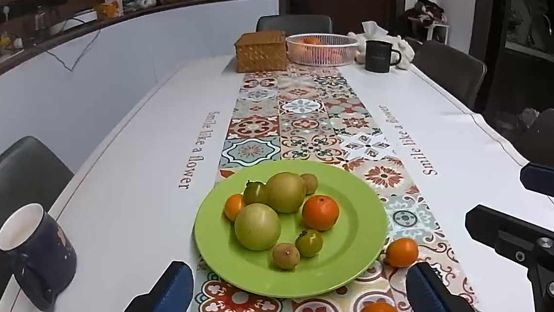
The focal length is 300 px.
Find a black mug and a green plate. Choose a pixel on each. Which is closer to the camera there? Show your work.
Black mug: at (56, 265), depth ≈ 24.3 cm
Green plate: at (355, 241), depth ≈ 31.4 cm
Comparison: 24.3 < 31.4
Answer: black mug
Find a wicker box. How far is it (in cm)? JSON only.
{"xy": [258, 50], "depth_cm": 83.4}
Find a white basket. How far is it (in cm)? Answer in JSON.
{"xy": [336, 50], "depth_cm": 88.9}
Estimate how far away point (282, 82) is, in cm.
77.7
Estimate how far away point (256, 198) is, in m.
0.323
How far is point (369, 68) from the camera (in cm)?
88.2
